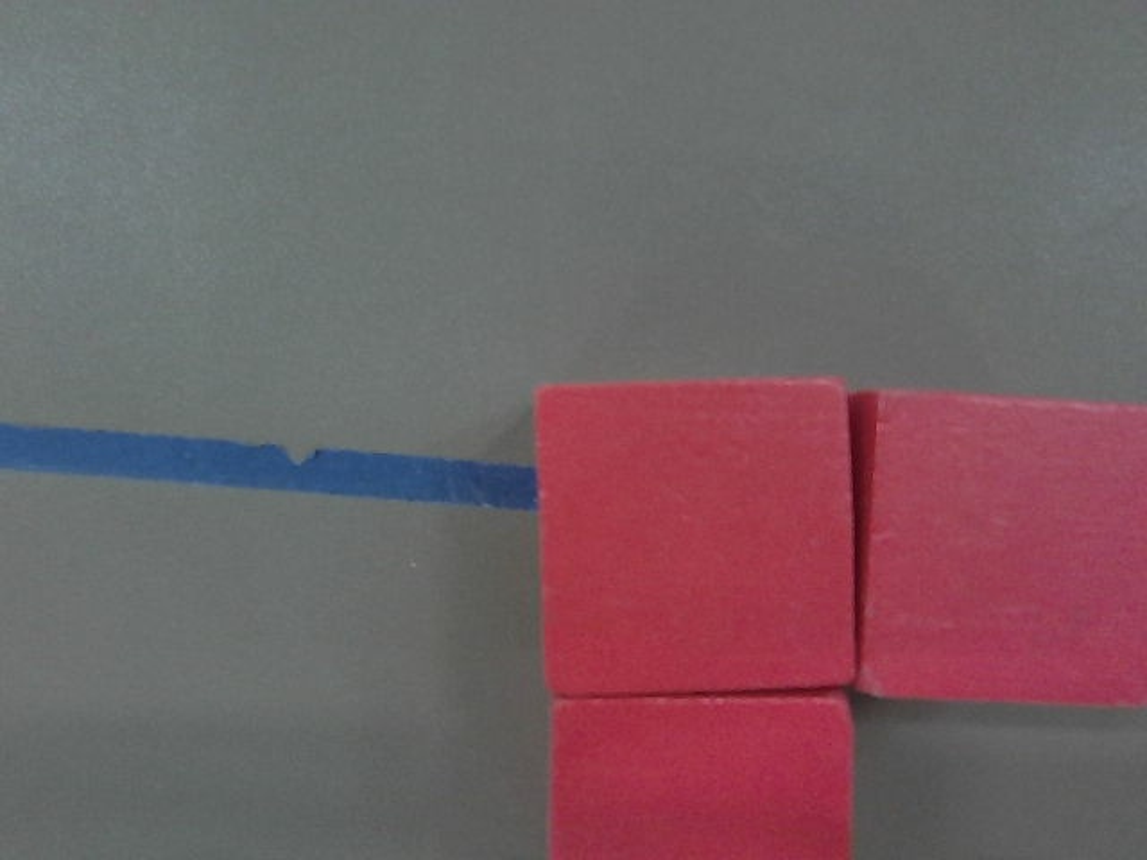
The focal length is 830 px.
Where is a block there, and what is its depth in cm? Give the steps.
Location: (699, 497)
Endpoints: (691, 381), (701, 691)
Apparent size = √((701 − 691)² + (691 − 381)²) = 310 px
Physical size ≈ 5.0 cm
Depth = focal length × physical size / apparent size = 830 × 5.0 / 310 = 13.4 cm
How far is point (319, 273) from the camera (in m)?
0.18
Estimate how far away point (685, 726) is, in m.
0.14
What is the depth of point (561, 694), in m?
0.14
